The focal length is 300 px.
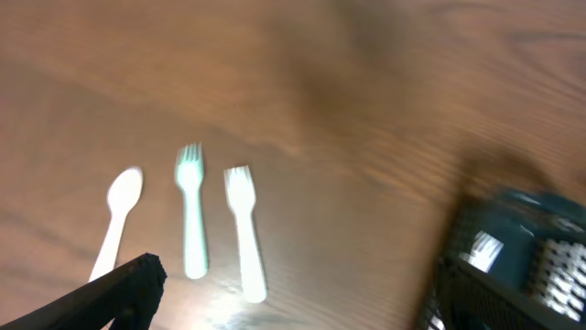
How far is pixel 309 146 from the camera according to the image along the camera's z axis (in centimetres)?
37.5

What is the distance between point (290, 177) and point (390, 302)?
0.638 ft

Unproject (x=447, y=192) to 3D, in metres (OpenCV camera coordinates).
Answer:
(0.191, 0.034, 0.372)

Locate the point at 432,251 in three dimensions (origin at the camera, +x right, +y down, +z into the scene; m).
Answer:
(0.169, 0.106, 0.365)

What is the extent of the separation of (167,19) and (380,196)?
1.175 feet

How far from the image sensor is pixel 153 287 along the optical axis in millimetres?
92

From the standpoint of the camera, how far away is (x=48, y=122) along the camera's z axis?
14.59 inches

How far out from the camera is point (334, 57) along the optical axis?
38.6 centimetres

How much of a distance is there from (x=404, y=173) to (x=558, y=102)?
0.23 m

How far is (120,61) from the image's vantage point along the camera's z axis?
1.248 ft

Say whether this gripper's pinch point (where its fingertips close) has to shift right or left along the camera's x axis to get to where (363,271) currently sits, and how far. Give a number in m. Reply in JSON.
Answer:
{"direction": "right", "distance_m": 0.084}

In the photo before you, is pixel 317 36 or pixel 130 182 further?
pixel 317 36

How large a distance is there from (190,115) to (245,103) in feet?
0.23

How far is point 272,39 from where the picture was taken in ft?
1.27

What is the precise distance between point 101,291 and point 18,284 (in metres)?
0.42

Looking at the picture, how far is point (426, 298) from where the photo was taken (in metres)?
0.36

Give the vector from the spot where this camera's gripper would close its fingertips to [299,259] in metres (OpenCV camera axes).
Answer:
(0.006, 0.081, 0.266)

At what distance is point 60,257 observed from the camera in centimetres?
35.5

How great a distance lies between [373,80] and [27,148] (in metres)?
0.45

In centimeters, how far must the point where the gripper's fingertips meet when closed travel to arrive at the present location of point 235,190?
28.0

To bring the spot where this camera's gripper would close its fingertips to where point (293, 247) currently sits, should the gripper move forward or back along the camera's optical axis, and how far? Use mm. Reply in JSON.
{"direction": "forward", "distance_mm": 267}

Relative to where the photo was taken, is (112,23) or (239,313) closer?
(239,313)

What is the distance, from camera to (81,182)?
36.4 cm

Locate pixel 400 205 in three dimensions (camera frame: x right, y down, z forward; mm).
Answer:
(131, 50, 370)
